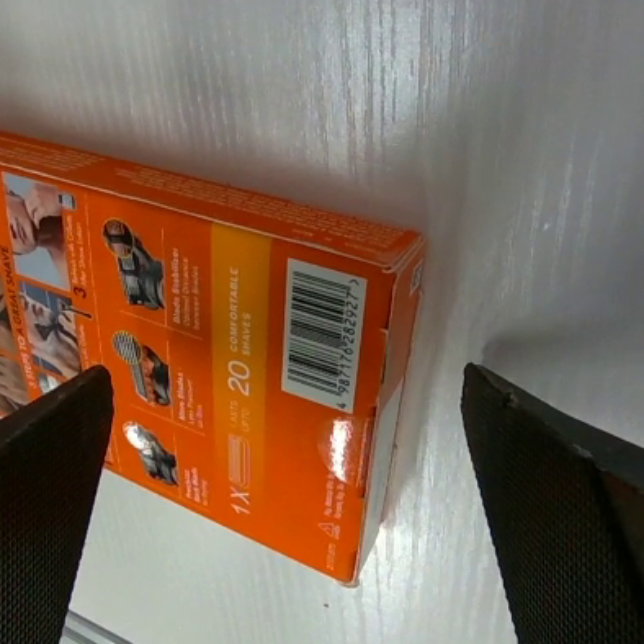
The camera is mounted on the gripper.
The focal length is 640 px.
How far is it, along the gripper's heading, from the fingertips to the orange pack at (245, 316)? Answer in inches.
0.4 in
